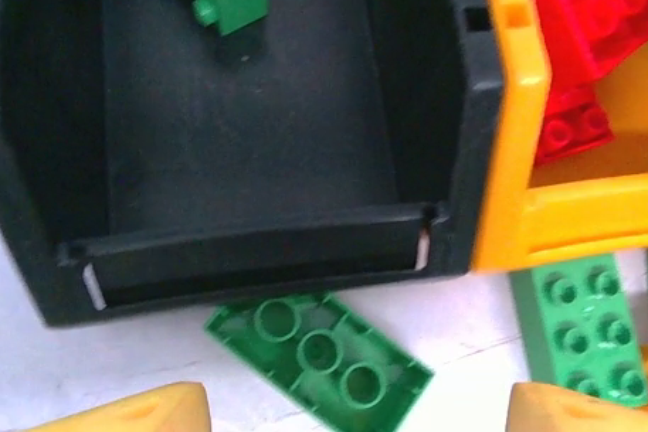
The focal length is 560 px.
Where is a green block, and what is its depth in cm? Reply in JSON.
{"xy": [579, 333], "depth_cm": 17.9}
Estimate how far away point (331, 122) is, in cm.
20.3
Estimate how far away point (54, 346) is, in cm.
17.4
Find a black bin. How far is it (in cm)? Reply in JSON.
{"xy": [159, 160], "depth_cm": 19.0}
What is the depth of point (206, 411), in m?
0.092
